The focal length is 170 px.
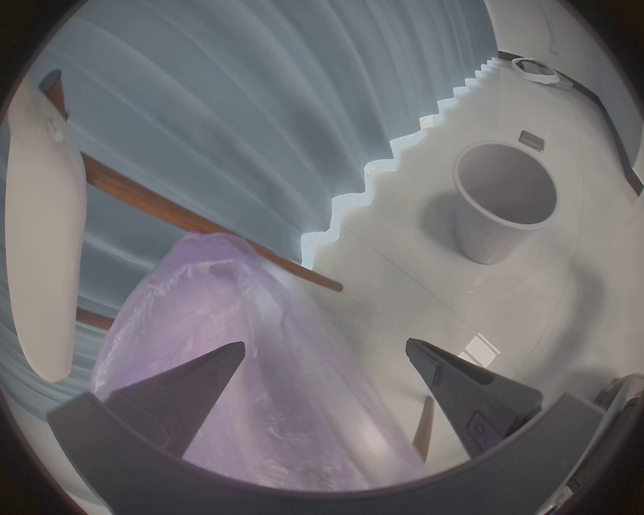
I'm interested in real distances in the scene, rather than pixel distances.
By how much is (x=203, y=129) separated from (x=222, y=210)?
18.9 centimetres

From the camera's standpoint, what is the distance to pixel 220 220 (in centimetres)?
38.0

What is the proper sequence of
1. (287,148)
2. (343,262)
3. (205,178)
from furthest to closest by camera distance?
(343,262), (287,148), (205,178)

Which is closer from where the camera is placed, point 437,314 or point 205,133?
point 205,133

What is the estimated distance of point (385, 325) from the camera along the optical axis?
1.525 ft

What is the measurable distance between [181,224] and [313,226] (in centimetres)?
42.8

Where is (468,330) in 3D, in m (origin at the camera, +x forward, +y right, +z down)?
(0.345, 0.382, 0.190)

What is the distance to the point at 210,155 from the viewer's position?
1.025 feet

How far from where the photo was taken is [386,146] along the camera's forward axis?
1.778 feet

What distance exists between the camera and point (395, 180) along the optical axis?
63.6cm

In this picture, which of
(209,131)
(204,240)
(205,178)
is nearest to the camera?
(204,240)

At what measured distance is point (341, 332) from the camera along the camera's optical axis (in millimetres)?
518

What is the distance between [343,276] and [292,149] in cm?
43.3

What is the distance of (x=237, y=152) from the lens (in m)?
0.312

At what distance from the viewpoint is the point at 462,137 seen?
0.530 m

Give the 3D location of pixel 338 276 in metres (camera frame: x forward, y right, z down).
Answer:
(0.600, 0.058, 0.067)

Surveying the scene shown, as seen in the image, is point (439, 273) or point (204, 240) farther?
point (439, 273)

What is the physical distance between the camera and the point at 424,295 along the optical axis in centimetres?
44.0

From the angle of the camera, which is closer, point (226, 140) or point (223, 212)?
point (226, 140)

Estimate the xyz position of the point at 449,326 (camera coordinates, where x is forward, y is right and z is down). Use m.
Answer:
(0.377, 0.337, 0.182)

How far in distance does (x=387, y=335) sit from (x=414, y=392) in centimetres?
17.6

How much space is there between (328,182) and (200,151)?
1.299ft

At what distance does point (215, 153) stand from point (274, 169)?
0.144 meters
